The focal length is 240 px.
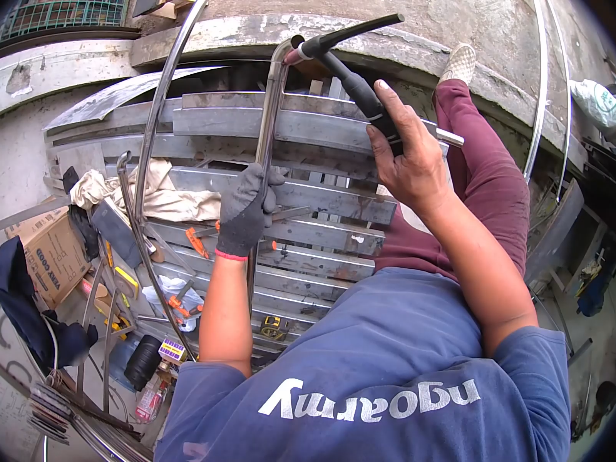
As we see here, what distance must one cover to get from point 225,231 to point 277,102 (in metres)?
0.206

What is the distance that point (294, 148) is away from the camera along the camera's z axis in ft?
1.274

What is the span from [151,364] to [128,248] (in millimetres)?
658

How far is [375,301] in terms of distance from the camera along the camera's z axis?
343 mm

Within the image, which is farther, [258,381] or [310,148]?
[310,148]

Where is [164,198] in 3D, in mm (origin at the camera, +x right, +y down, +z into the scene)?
(-318, -75, 455)

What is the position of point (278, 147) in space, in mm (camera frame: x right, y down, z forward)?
(-50, -145, 392)

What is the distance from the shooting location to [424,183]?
24.8 cm

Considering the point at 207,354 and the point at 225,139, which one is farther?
the point at 225,139

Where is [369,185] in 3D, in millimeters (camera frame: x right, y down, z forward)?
(117, -85, 432)

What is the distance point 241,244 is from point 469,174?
582mm

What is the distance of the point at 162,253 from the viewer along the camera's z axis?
0.575 metres

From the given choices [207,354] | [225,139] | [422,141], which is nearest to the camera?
[422,141]

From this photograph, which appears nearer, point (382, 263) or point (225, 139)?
point (225, 139)

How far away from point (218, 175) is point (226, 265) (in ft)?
0.605

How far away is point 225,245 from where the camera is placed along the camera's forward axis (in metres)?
0.360

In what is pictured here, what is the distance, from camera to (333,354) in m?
0.273

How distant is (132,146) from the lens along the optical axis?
410 millimetres

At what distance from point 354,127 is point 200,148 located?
287mm

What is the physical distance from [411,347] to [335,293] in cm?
29.8

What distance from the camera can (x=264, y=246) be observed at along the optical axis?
1.601 feet

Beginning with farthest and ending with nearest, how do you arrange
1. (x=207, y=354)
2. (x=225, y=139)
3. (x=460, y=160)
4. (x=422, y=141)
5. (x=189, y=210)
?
1. (x=460, y=160)
2. (x=189, y=210)
3. (x=225, y=139)
4. (x=207, y=354)
5. (x=422, y=141)

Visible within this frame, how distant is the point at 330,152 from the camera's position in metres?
0.385
